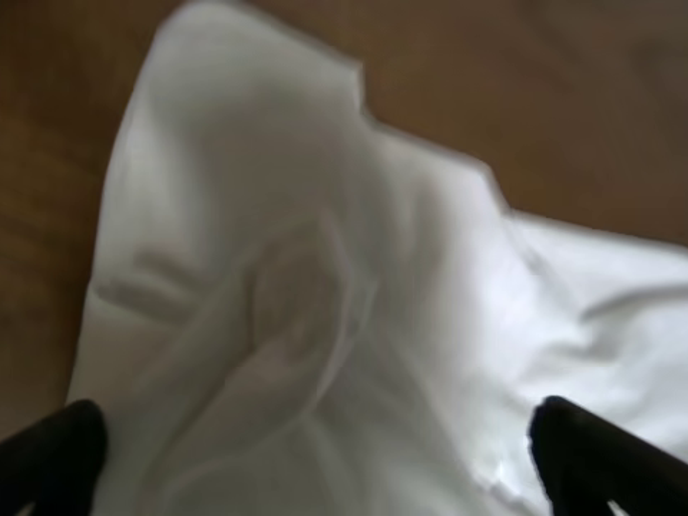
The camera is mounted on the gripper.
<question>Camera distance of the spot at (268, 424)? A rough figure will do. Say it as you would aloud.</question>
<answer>one hundred seventy-two millimetres</answer>
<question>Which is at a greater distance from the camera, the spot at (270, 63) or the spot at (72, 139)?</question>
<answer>the spot at (270, 63)</answer>
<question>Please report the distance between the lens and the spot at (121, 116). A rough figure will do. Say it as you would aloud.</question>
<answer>one hundred seventy-nine millimetres</answer>
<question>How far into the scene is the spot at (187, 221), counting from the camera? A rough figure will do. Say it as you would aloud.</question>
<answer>one hundred seventy-nine millimetres</answer>
